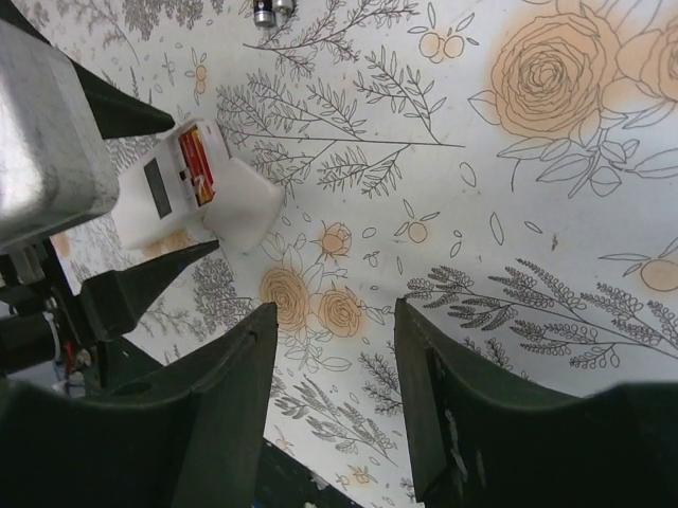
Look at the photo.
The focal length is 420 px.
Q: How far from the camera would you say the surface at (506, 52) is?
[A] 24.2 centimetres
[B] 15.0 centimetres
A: [B]
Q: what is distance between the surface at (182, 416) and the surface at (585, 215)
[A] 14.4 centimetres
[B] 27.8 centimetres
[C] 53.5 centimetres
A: [A]
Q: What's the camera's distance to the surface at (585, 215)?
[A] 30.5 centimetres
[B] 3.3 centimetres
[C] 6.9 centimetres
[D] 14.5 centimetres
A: [D]
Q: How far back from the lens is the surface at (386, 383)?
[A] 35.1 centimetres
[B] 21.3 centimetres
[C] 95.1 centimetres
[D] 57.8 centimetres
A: [B]
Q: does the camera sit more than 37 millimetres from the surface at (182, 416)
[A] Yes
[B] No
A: [A]
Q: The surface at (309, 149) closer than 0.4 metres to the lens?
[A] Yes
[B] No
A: [A]
